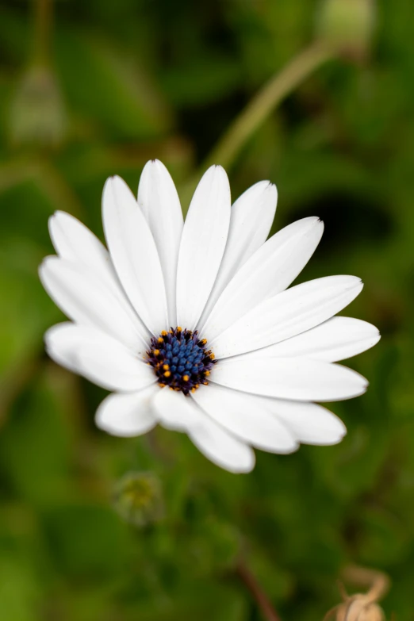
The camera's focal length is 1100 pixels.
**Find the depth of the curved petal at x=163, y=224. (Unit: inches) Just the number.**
7.3

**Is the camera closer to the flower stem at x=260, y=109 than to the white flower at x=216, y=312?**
No.

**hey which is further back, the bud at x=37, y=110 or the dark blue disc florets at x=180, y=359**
bud

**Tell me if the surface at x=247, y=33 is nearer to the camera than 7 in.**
No.

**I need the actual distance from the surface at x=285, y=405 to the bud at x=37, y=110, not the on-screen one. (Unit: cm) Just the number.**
12.5

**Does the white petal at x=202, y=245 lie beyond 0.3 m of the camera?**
No.

